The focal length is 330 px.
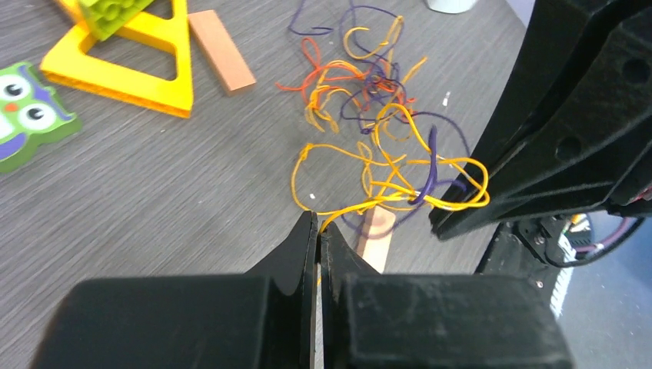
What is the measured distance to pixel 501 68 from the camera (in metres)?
0.497

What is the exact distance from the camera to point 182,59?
0.864 feet

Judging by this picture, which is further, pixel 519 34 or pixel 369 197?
pixel 519 34

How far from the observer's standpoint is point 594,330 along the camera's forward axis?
434 mm

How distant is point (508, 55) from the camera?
0.515m

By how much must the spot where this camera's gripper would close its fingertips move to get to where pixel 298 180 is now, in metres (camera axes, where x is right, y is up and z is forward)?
(-0.022, 0.023, 0.151)

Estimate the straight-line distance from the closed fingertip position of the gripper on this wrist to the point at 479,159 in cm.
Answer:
8.0

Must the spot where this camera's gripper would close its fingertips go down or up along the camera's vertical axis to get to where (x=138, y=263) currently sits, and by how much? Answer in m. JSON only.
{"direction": "down", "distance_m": 0.036}

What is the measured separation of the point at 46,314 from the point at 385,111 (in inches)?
12.94

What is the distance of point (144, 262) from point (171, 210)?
41mm

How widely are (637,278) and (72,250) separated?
28.35 inches

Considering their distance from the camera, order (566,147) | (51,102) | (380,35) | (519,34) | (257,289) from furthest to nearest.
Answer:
(519,34), (380,35), (51,102), (566,147), (257,289)

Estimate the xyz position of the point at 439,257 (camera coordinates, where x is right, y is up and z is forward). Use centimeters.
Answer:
(12.0, -7.6, 35.0)

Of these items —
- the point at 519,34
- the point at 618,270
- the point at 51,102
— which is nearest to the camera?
the point at 51,102

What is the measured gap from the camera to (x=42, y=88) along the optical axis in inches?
8.44

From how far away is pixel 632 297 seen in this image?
0.493 m

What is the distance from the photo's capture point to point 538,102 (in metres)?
0.126

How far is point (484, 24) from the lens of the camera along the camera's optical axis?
506 mm

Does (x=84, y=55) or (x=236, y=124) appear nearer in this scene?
(x=84, y=55)

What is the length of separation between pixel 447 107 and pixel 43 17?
0.401m

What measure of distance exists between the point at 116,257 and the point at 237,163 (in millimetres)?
110

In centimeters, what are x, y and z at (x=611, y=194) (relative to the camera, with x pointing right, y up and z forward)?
(13.2, -0.4, 15.2)

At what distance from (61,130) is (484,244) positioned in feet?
1.349

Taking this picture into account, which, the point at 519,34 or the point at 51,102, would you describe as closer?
the point at 51,102

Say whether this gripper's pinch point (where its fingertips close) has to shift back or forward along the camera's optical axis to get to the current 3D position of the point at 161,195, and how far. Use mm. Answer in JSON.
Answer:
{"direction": "forward", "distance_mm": 97}

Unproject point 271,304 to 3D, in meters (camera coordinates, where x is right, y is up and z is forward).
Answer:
(-0.006, -0.013, 0.037)

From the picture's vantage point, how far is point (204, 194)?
0.856ft
